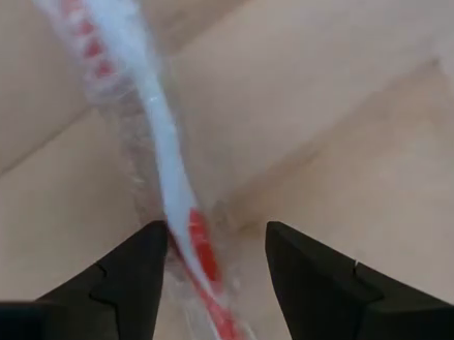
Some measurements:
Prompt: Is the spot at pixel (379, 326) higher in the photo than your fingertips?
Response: no

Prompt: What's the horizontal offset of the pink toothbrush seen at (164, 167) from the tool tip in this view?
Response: left: 0.7 inches

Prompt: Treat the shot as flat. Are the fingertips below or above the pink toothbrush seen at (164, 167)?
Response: below

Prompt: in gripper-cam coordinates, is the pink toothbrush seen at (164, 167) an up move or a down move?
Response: up

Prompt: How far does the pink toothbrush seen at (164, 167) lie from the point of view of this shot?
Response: around 4.2 inches

